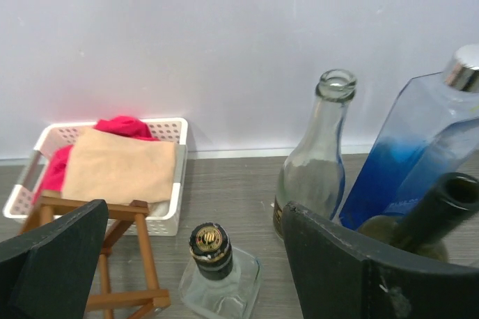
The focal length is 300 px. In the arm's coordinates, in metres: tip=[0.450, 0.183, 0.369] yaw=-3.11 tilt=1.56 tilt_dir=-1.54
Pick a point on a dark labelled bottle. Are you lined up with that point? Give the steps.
Dark labelled bottle: pixel (456, 198)
Where the gripper would land if it went straight down: (210, 263)
Offset right in the image ≈ 0.162 m
Offset up in the image ≈ 0.026 m
Image right, in the arm's axes = (cos(yaw), sin(yaw)) = (cos(-3.11), sin(-3.11)) = (-1.000, -0.032)
Image up, in the arm's axes = (-sin(yaw), cos(yaw)) = (0.032, -1.000)
Move = offset right × image right + offset up × image up = 0.162 × (-1.000, -0.032) + 0.026 × (0.032, -1.000) = (-0.161, -0.031) m
Goal = tip + move = (0.450, 0.183) + (-0.161, -0.031) = (0.289, 0.152) m
Length of the move = √((-0.161)² + (-0.031)²) = 0.164 m
Lined up (within 0.02 m)? 0.164 ≥ 0.02, so no
